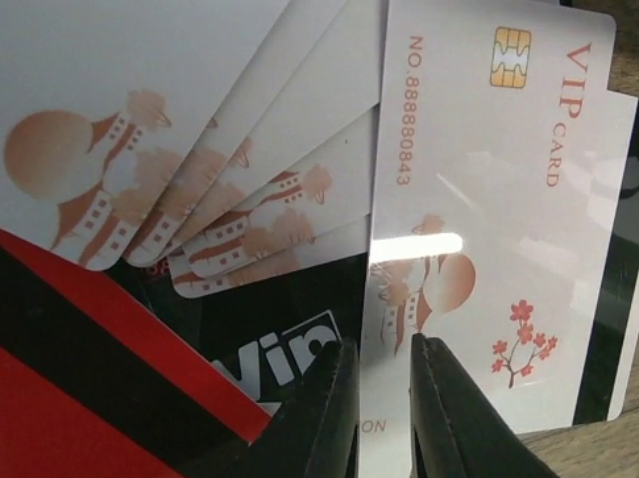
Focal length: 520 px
Operator: Need to align with the white VIP card located at 96,5: what's my horizontal and vertical correction? Tell me briefly.
Robot: 0.04m to the left and 0.06m up, then it's aligned.
Operator: For this image, determine the depth of the white VIP card located at 96,5. Tell me briefly.
Robot: Looks like 0.07m.
